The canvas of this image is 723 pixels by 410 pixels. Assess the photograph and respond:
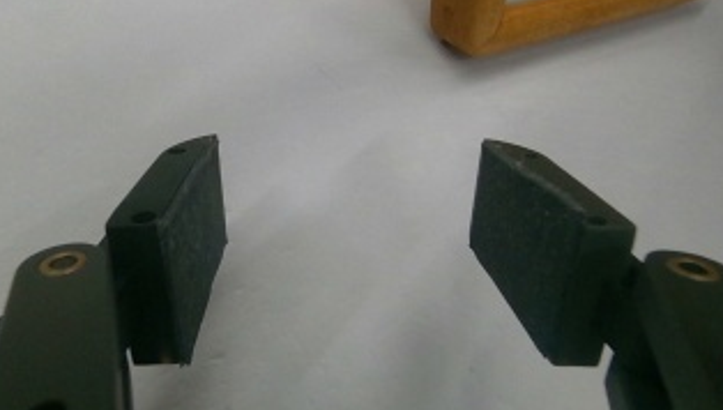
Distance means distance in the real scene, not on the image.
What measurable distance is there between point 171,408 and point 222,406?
0.42 inches

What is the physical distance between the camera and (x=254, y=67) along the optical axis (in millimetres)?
146

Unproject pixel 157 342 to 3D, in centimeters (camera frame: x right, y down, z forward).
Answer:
(-2.8, 1.9, 6.7)

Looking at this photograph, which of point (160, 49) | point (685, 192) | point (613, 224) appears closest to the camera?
point (613, 224)

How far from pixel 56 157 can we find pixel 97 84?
25 millimetres

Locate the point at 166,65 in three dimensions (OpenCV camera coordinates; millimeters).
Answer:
(-56, -40, 139)

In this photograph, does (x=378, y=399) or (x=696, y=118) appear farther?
(x=696, y=118)

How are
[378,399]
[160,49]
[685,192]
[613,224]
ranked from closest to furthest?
[613,224] → [378,399] → [160,49] → [685,192]

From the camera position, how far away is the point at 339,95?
149mm

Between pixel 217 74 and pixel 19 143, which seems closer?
pixel 19 143

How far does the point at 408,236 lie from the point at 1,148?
0.350 ft

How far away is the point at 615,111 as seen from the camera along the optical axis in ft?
0.56

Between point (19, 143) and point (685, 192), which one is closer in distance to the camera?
point (19, 143)

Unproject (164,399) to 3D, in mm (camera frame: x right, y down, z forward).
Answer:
(-42, 42, 104)

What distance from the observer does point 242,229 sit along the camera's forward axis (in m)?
0.12

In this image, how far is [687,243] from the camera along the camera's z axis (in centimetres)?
15.5

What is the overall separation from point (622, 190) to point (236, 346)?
12.2cm

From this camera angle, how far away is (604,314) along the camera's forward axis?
0.07 metres

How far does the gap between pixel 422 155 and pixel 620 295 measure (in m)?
0.08

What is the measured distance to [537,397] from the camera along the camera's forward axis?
124 mm

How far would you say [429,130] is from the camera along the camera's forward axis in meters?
0.15

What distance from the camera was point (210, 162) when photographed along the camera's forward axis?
0.09 meters

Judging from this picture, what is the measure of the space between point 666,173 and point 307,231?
0.12 meters
